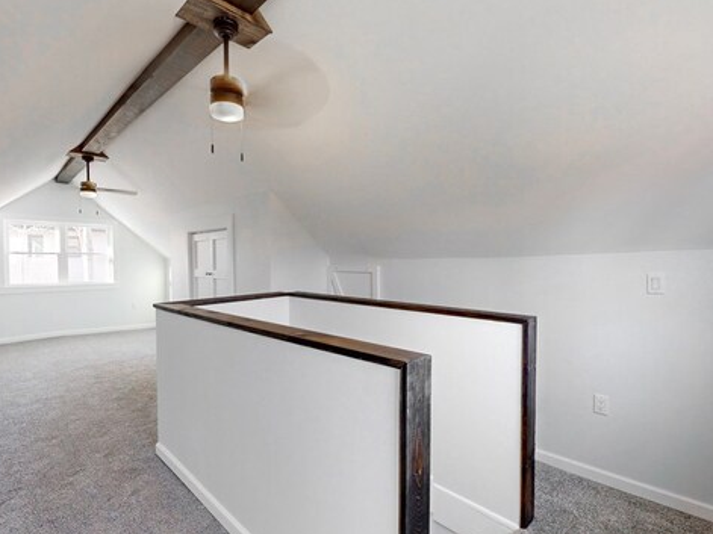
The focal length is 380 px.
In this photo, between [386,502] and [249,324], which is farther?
[249,324]

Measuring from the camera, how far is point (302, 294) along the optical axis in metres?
2.98

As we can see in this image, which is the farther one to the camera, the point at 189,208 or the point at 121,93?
the point at 189,208

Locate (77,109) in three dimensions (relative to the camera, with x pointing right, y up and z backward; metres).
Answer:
(-1.84, 1.04, -2.33)

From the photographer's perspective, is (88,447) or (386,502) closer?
(386,502)

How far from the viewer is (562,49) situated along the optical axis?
4.90 feet

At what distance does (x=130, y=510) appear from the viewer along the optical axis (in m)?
1.80

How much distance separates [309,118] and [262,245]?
164cm

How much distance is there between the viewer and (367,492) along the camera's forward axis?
3.64ft

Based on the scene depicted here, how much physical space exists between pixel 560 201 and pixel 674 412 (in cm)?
129

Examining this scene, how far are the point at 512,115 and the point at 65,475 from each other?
309 centimetres

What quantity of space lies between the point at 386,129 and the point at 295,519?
1.91 metres

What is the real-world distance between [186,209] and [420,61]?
12.2 feet

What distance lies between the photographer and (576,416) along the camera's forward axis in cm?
251

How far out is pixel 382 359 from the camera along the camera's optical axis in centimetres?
105

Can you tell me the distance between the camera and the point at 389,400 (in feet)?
3.42

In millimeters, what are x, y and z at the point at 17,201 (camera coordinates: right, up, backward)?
(-5016, 959, -5134)

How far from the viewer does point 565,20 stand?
4.59ft

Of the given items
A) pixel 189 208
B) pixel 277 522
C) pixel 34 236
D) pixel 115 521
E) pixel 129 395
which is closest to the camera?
pixel 277 522

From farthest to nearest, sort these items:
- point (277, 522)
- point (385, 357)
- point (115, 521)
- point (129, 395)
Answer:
point (129, 395)
point (115, 521)
point (277, 522)
point (385, 357)

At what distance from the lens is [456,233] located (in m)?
2.80

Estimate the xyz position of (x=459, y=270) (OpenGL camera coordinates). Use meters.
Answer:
(0.79, -0.03, -3.05)

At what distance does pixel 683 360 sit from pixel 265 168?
3.00 meters
